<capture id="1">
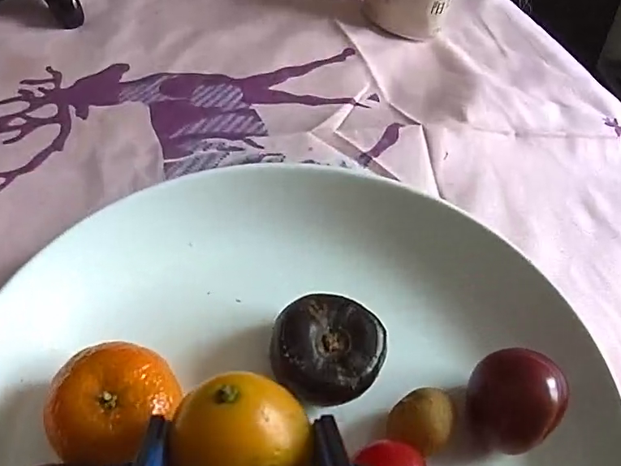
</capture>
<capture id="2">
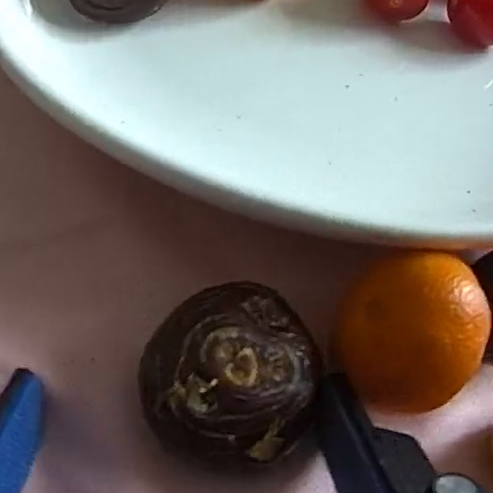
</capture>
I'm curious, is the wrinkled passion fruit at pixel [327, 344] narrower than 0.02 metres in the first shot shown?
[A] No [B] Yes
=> [A] No
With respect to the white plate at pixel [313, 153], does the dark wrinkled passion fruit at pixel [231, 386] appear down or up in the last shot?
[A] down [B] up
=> [A] down
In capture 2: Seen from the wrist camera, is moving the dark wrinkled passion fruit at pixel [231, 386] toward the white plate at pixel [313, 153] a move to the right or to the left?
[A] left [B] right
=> [B] right
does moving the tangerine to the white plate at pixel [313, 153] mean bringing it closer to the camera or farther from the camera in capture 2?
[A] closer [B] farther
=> [B] farther
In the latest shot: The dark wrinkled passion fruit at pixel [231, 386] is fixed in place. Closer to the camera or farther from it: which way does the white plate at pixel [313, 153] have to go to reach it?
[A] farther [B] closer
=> [B] closer
